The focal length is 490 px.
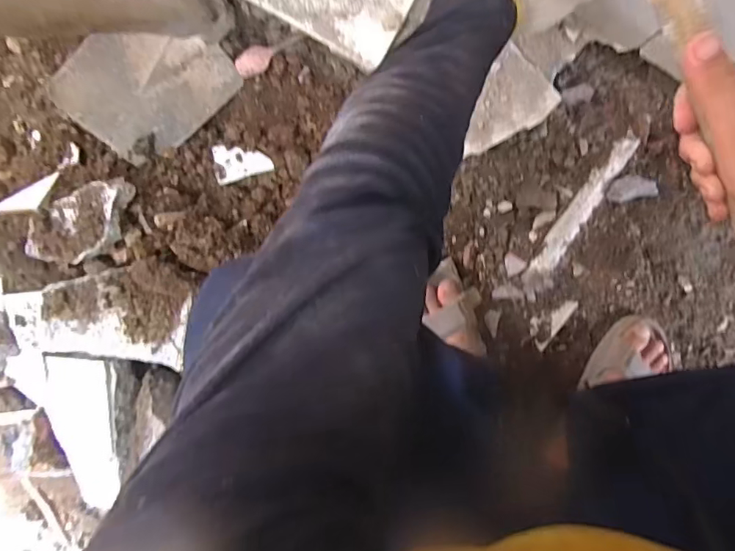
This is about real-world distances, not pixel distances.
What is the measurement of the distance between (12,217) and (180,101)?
268 millimetres

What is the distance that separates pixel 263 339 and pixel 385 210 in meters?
0.096

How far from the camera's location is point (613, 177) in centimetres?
64.7

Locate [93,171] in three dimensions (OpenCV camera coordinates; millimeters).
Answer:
(-373, -147, 741)

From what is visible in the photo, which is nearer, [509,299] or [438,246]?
[438,246]

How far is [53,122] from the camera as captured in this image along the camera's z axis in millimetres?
765

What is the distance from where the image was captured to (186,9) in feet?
1.982

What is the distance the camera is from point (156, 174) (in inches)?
28.96

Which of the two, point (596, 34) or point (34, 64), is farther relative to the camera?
point (34, 64)

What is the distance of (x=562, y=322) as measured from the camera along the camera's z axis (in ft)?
2.242

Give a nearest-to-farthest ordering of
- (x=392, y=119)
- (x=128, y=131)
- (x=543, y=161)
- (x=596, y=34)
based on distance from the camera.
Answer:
1. (x=392, y=119)
2. (x=596, y=34)
3. (x=543, y=161)
4. (x=128, y=131)

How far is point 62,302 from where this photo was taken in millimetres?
708

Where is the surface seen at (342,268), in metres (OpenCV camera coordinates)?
(-0.010, -0.004, 0.231)

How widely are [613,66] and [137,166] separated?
26.42 inches

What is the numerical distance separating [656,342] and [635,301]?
6.4 cm

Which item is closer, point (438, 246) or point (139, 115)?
point (438, 246)

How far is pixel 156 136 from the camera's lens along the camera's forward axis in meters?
0.745

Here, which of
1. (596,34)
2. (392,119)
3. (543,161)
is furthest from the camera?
(543,161)

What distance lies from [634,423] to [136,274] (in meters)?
0.617

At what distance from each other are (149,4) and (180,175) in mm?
240

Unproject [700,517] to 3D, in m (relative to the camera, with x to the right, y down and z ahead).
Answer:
(0.291, 0.211, 0.396)

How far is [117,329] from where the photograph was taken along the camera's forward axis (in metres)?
0.702

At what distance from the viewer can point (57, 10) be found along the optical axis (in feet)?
1.460
